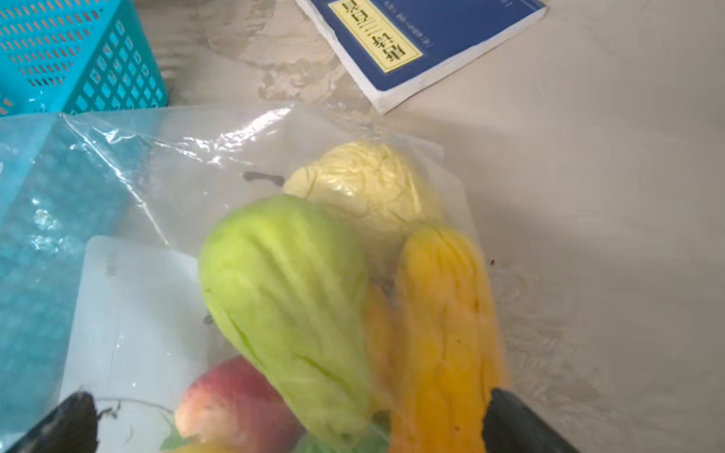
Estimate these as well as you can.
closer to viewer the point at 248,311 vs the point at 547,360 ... point at 248,311
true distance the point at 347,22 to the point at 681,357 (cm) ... 26.9
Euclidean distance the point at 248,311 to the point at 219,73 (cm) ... 27.0
